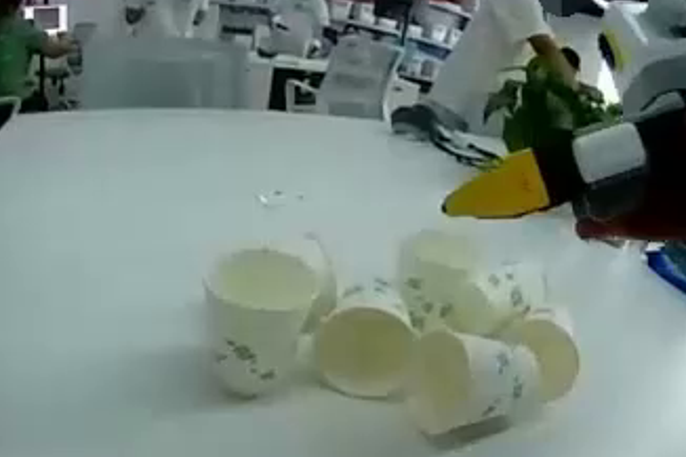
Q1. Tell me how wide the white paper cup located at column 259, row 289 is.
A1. The white paper cup located at column 259, row 289: about 6.0 centimeters.

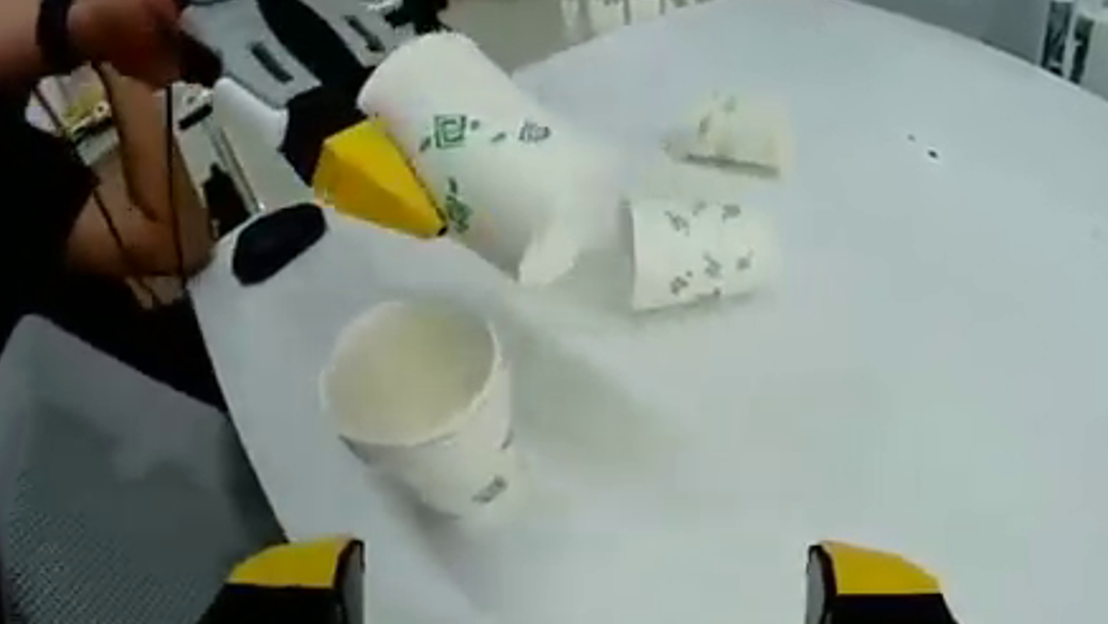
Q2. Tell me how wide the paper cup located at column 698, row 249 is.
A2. The paper cup located at column 698, row 249: about 5.8 centimeters.

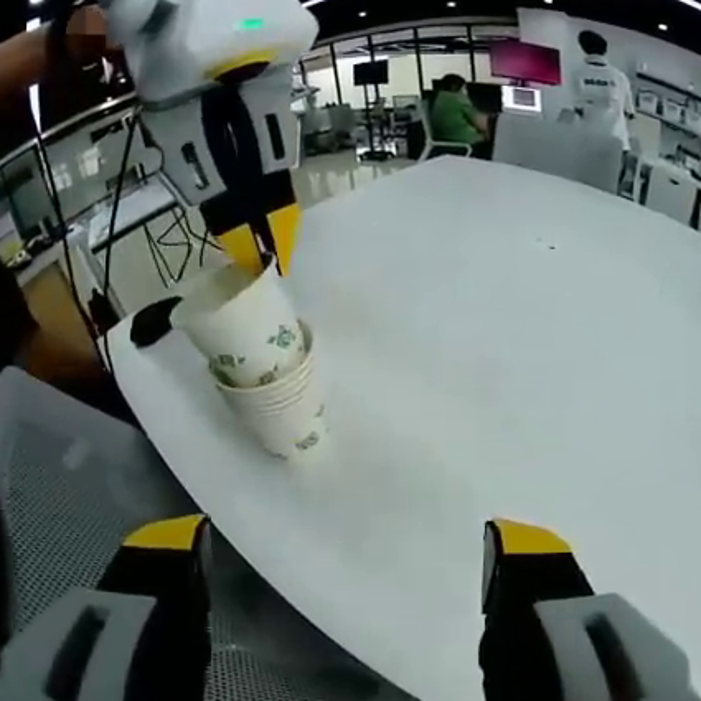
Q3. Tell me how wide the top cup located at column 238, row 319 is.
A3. The top cup located at column 238, row 319: about 6.5 centimeters.

